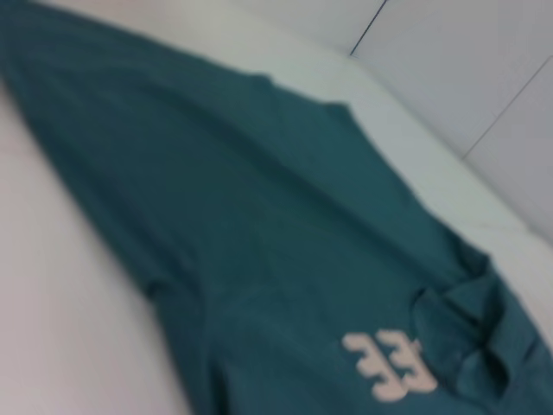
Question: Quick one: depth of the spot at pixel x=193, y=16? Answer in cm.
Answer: About 82.1 cm.

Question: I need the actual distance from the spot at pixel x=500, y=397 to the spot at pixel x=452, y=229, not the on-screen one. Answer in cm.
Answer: About 25.5 cm.

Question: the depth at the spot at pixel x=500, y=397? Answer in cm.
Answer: About 43.6 cm.

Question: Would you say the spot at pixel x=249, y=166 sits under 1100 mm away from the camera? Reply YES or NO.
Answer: YES.

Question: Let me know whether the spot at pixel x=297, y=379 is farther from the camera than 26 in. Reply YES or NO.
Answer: NO.

